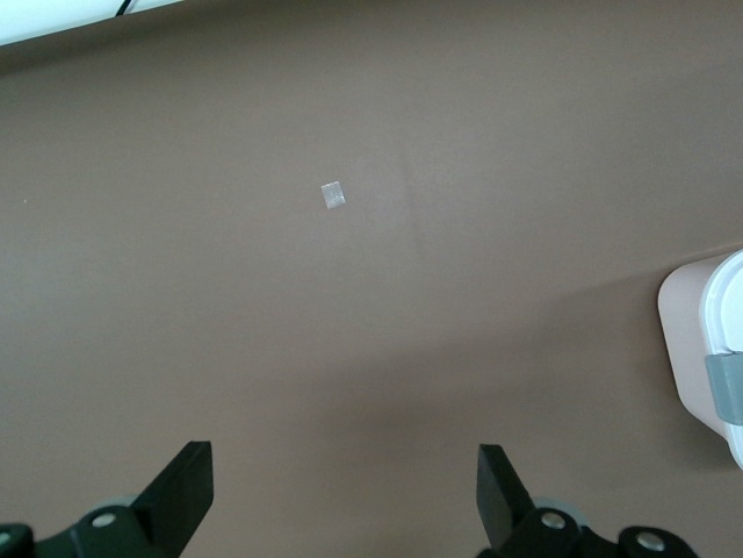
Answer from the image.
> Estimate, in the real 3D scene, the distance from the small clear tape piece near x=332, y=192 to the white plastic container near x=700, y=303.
That's roughly 0.410 metres.
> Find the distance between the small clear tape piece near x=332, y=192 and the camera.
The camera is 0.565 metres from the small clear tape piece near x=332, y=192.
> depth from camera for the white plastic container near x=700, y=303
0.418 metres, roughly.
